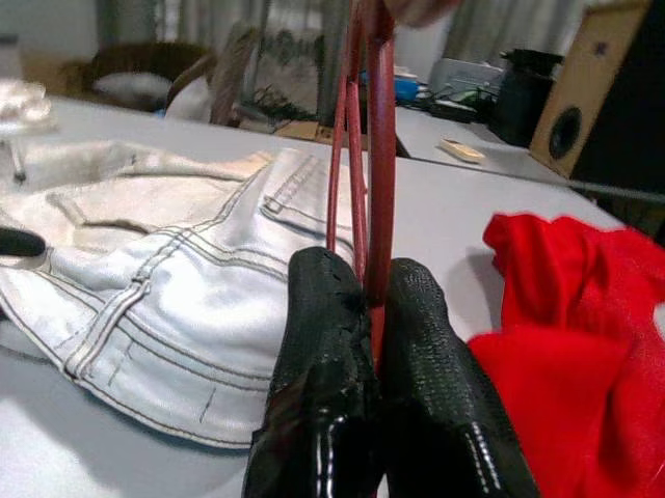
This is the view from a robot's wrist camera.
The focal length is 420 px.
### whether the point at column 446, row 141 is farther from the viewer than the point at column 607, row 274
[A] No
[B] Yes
B

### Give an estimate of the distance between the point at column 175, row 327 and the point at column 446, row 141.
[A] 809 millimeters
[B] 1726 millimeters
A

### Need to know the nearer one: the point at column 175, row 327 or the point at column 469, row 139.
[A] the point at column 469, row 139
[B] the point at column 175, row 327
B

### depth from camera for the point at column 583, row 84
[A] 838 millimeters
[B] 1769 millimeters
A

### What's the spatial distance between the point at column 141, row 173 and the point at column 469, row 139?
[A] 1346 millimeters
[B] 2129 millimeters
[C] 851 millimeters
C

